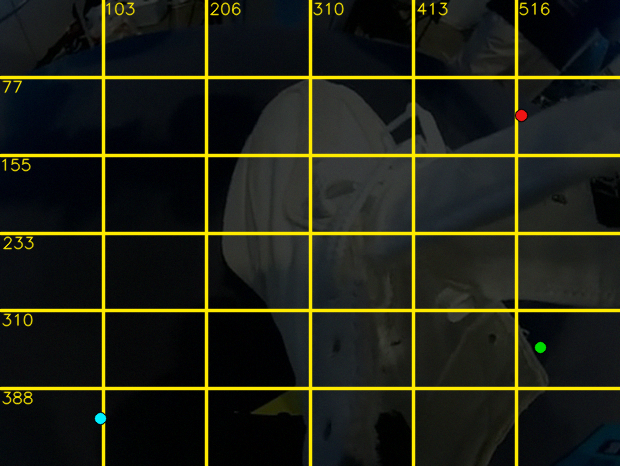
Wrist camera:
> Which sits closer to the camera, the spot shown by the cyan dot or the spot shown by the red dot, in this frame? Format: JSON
{"result": "spot shown by the cyan dot"}
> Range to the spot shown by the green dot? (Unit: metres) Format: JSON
{"result_m": 0.241}
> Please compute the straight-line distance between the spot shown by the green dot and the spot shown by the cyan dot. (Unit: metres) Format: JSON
{"result_m": 0.460}
